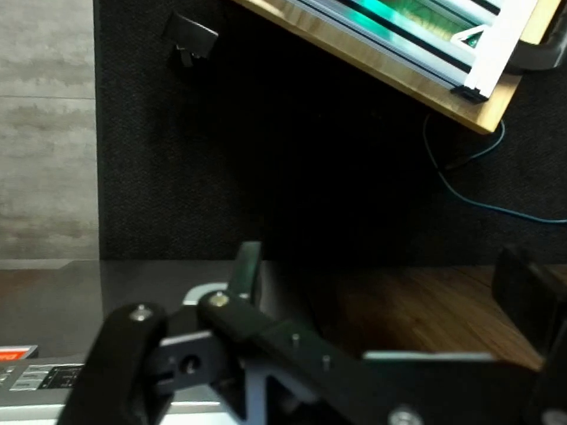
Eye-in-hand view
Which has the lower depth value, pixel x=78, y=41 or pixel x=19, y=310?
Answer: Pixel x=19, y=310.
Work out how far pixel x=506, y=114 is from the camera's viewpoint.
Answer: 1300 mm.
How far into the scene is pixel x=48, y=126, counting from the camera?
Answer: 1170 mm.
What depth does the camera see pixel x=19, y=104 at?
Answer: 1158 mm.
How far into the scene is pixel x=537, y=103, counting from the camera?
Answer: 1306 mm.
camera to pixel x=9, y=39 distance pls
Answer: 1143 mm.
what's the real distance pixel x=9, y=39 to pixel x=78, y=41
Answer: 170 mm.
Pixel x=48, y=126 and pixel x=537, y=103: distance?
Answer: 1411 mm.
